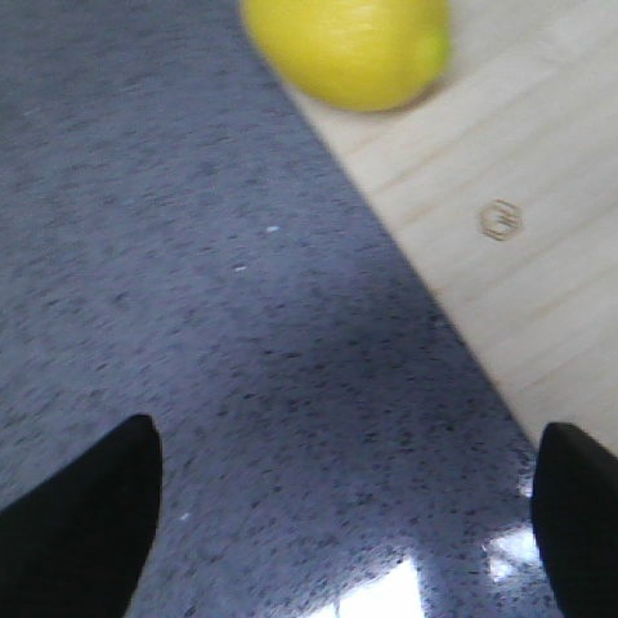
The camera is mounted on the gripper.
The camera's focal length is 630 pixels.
The straight-line distance between the gripper tips and the lemon at [345, 50] is 15.9 centimetres.
